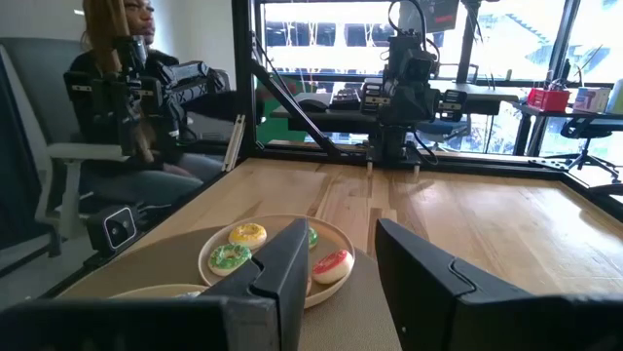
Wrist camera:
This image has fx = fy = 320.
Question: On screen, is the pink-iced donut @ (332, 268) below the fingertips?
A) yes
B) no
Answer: A) yes

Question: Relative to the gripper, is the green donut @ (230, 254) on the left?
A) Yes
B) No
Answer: A) Yes

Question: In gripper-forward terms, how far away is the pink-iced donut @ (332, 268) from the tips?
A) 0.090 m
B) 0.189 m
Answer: B) 0.189 m

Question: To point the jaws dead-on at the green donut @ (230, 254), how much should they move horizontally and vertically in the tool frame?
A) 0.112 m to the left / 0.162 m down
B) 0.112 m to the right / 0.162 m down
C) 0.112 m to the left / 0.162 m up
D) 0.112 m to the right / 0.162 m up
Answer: A) 0.112 m to the left / 0.162 m down

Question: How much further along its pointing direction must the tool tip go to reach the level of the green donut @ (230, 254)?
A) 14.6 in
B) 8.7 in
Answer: B) 8.7 in

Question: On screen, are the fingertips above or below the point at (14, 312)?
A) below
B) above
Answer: B) above

